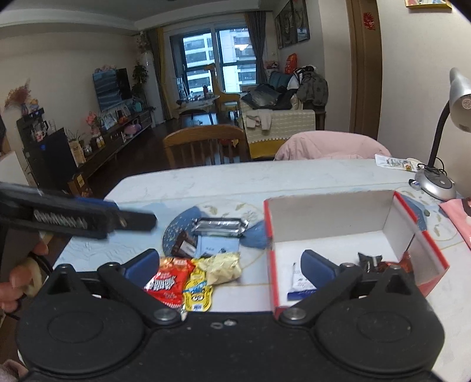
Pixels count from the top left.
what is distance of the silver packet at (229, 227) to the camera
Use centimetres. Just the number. 46.7
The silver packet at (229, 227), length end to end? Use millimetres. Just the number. 118
